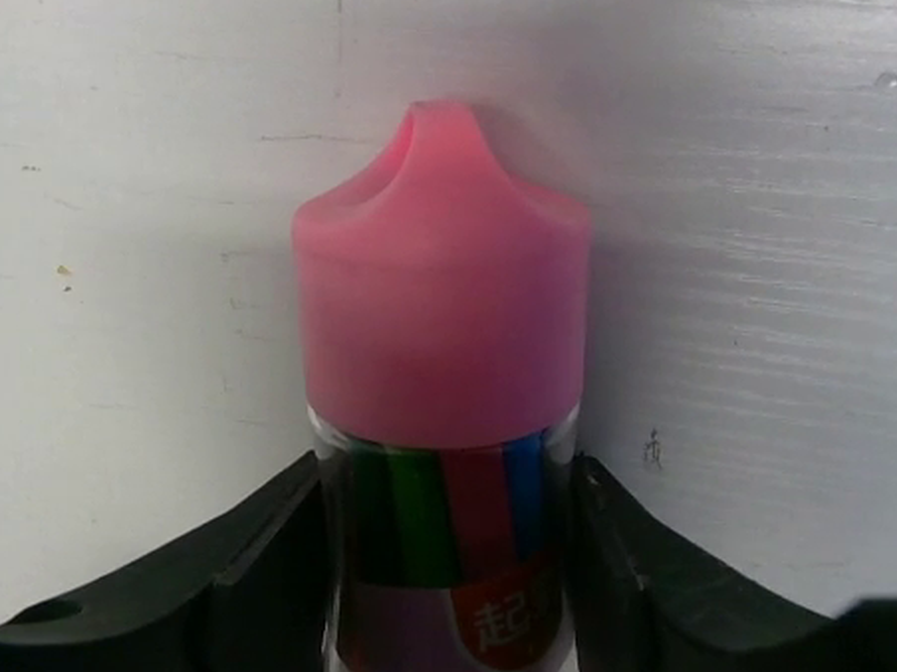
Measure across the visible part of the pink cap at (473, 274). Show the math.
Actual size ≈ 4.2 cm
Opposite edges: (298, 274), (586, 274)
Size in pixels = 586 - 298 = 288 px
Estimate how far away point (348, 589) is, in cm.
12.4
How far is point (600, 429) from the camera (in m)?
0.145
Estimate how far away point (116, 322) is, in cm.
15.2
